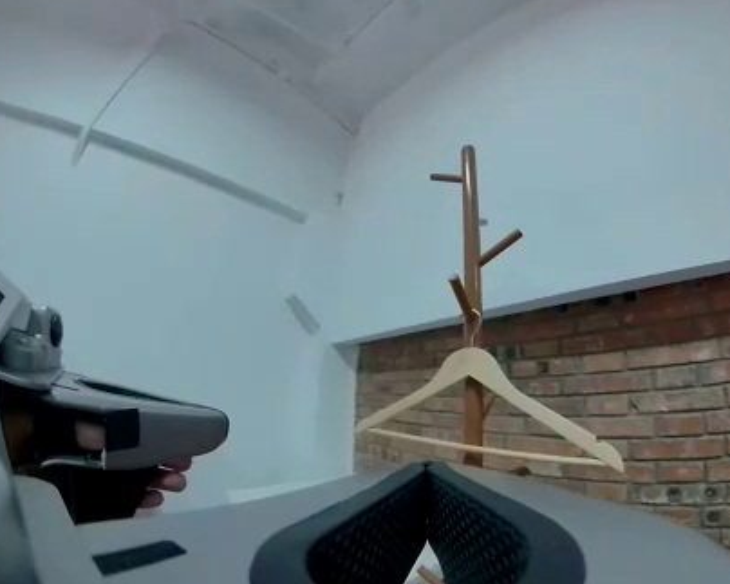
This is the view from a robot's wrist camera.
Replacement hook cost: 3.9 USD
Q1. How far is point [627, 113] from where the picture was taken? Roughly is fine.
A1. approx. 0.47 metres

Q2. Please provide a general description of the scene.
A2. The photo shows the corner of a room in which a wooden stand with angled pegs holds a light-coloured hanger. The walls are pale, with a section of exposed brick on the right. Dark gripper jaws appear at the bottom, and part of a device with a person's fingers is visible on the left.

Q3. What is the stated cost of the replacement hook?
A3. The stated cost of the replacement hook is 3.9 USD.

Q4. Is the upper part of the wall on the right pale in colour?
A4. Yes, it is pale.

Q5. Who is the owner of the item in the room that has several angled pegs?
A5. The photo cannot show that.

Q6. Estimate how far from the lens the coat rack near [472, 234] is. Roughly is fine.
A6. approx. 0.47 metres

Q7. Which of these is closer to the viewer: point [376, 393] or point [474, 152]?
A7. point [474, 152]

